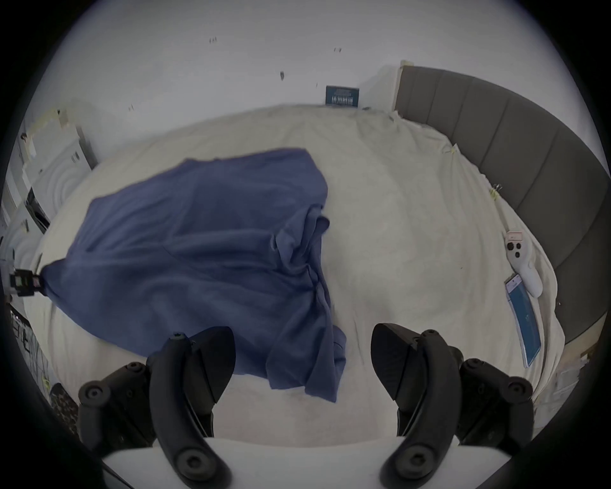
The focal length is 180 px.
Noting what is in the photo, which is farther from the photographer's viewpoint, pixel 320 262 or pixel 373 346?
pixel 320 262

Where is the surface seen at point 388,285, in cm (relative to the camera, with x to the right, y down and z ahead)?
(8.6, 4.2, 17.4)

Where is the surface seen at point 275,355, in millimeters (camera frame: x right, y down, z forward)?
(-20, 75, 107)

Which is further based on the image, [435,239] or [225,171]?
[225,171]

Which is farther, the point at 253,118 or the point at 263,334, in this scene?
the point at 253,118

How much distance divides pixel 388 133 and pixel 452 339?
1.687 ft

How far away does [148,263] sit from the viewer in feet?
0.48

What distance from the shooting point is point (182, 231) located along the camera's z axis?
0.685 ft

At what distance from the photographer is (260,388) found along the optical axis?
11.8 cm

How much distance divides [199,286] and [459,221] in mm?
355

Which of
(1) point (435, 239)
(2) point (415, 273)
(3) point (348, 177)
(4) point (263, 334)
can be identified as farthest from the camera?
(3) point (348, 177)

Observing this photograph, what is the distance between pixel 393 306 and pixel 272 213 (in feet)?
0.58

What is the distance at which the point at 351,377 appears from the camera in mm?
125

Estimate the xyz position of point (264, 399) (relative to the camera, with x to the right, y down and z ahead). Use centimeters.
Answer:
(-3.5, 13.0, 11.3)

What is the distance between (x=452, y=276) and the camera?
0.17 metres

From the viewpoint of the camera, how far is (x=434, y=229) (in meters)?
0.21

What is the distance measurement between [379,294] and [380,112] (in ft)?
2.86

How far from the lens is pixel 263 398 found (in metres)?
0.11

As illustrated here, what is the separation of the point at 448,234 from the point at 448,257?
0.04 metres

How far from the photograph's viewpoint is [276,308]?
0.426 feet

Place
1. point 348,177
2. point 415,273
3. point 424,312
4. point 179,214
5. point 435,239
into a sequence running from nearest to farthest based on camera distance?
point 424,312 < point 415,273 < point 435,239 < point 179,214 < point 348,177

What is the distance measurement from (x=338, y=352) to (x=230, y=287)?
10.4 cm

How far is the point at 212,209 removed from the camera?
0.23 meters
